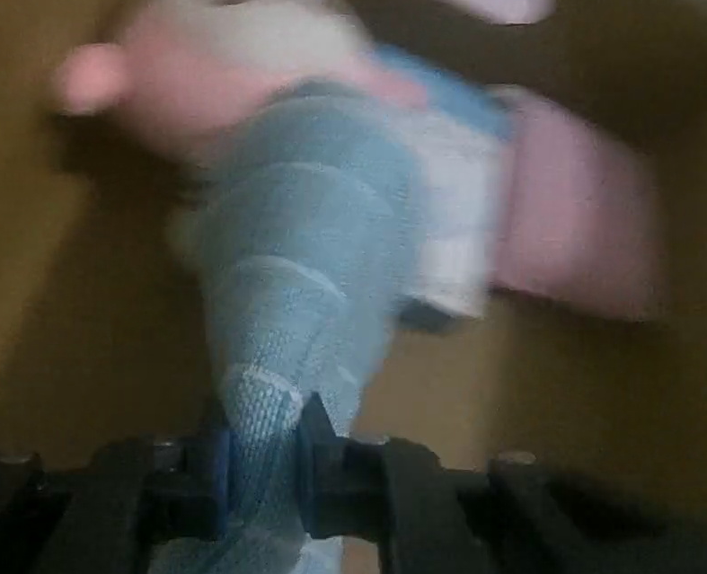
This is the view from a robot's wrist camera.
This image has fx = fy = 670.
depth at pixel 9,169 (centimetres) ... 19.2
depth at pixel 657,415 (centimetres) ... 25.4
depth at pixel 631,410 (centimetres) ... 27.0
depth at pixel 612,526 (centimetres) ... 8.1
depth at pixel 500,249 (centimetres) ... 27.1
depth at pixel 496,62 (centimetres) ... 32.7
